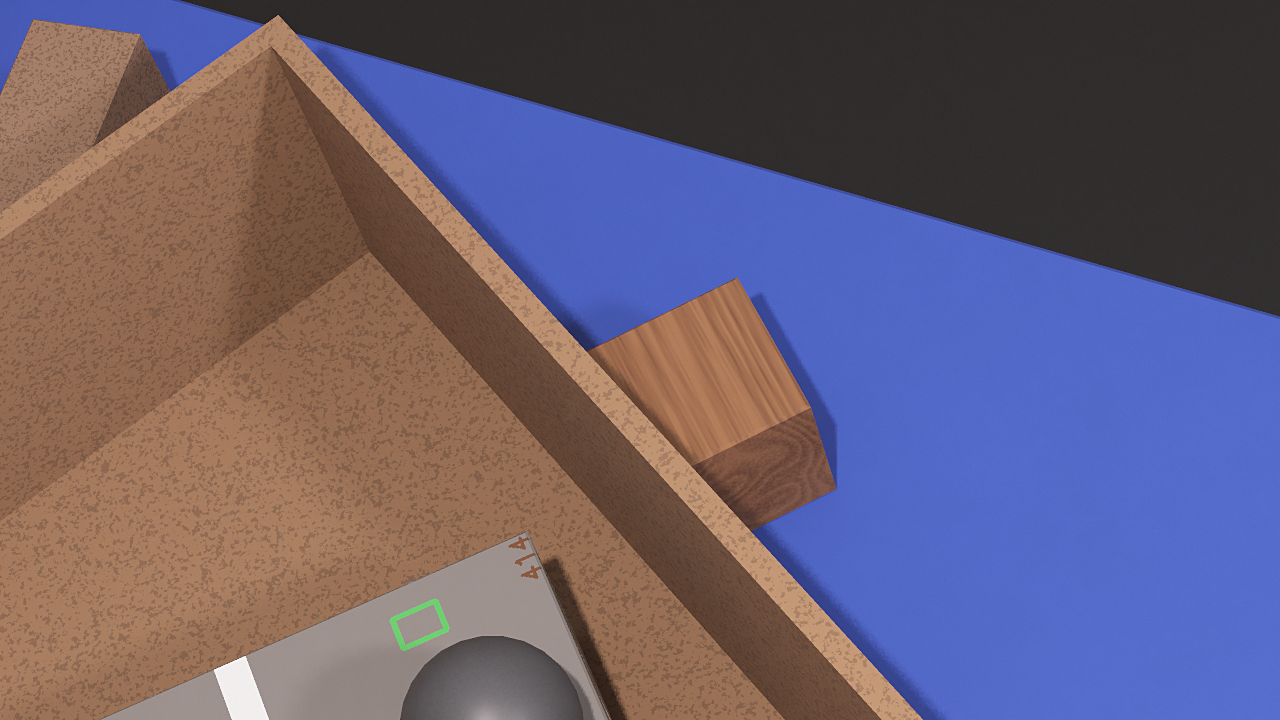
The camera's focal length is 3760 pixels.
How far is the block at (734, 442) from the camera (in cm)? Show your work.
Physical size ≈ 7.2 cm
Edge pixels: (662, 314), (776, 517)
Size in the image = √((776 − 662)² + (517 − 314)²) = 233 px
Depth = focal length × physical size / size in the image = 3760 × 7.2 / 233 = 116.2 cm
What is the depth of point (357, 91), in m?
1.266
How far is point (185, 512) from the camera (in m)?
1.190
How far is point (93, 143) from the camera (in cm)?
118.0
